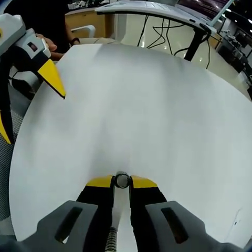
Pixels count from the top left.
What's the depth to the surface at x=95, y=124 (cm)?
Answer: 16.9 centimeters
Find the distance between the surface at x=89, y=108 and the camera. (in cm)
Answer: 18.0 centimeters
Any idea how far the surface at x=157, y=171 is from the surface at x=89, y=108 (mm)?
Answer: 149 millimeters
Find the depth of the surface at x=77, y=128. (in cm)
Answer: 16.4 centimeters
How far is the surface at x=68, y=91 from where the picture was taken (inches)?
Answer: 7.6 inches
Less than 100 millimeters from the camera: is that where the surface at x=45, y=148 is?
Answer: no
